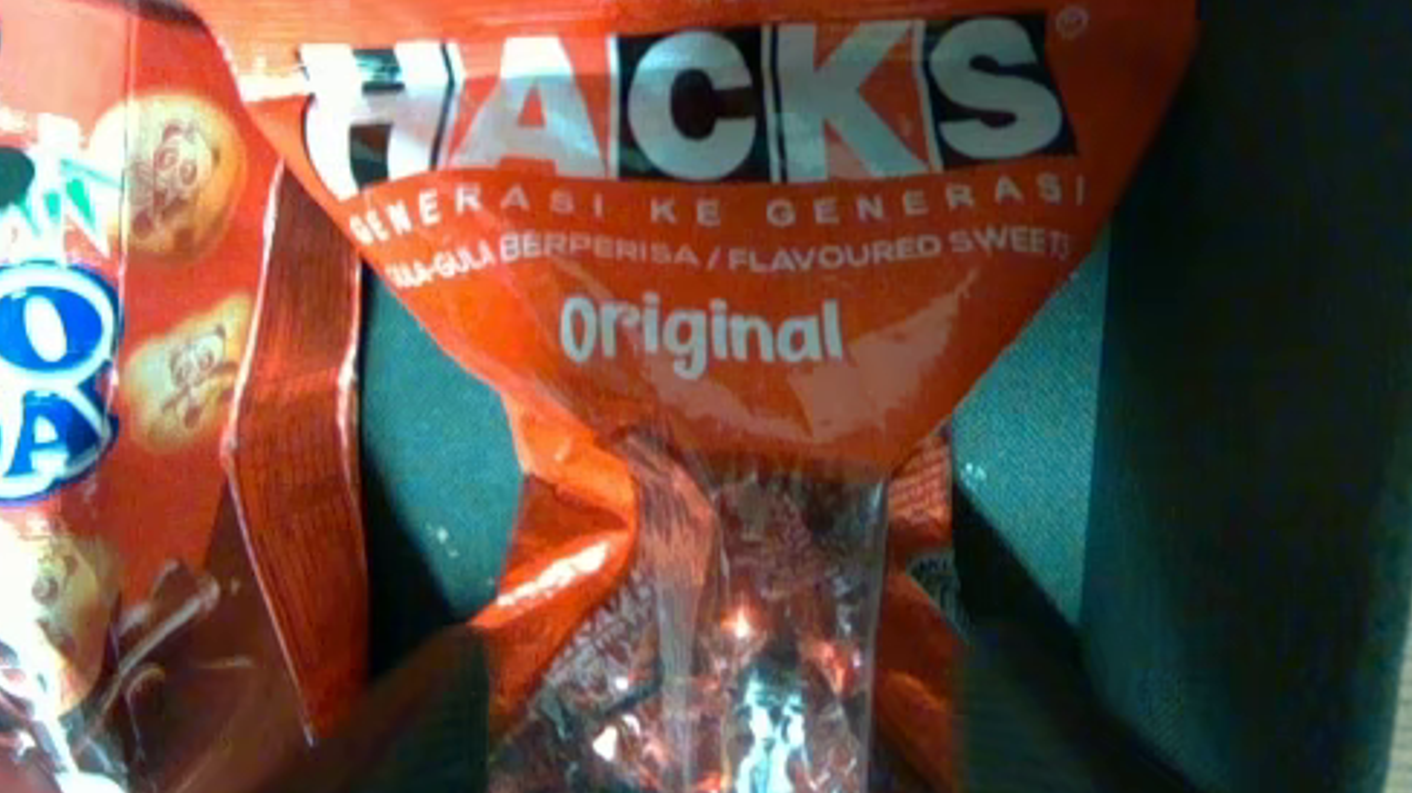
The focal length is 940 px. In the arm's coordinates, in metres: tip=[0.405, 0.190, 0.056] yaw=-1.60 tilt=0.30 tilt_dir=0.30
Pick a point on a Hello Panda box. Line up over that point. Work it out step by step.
Hello Panda box: pixel (79, 571)
Where the gripper would land: (727, 612)
Offset right in the picture ≈ -0.078 m
Offset up in the picture ≈ 0.005 m
Picture right, in the arm's axes = (cos(yaw), sin(yaw)) = (cos(-1.60), sin(-1.60)) = (-0.029, -1.000)
Picture up, in the arm's axes = (-sin(yaw), cos(yaw)) = (1.000, -0.029)
Move = offset right × picture right + offset up × picture up = -0.078 × (-0.029, -1.000) + 0.005 × (1.000, -0.029) = (0.007, 0.078) m
New position = tip + move = (0.405, 0.190) + (0.007, 0.078) = (0.412, 0.268) m
Length of the move = √(0.007² + 0.078²) = 0.078 m
Lined up before the move (within 0.02 m)? 0.078 ≥ 0.02, so no
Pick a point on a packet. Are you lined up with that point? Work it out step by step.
Packet: pixel (857, 36)
Where the gripper would land: (727, 612)
Offset right in the picture ≈ 0.015 m
Offset up in the picture ≈ 0.068 m
Picture right, in the arm's axes = (cos(yaw), sin(yaw)) = (cos(-1.60), sin(-1.60)) = (-0.029, -1.000)
Picture up, in the arm's axes = (-sin(yaw), cos(yaw)) = (1.000, -0.029)
Move = offset right × picture right + offset up × picture up = 0.015 × (-0.029, -1.000) + 0.068 × (1.000, -0.029) = (0.068, -0.017) m
New position = tip + move = (0.405, 0.190) + (0.068, -0.017) = (0.473, 0.173) m
Length of the move = √(0.068² + (-0.017)²) = 0.070 m
Lined up (within 0.02 m)? 0.070 ≥ 0.02, so no
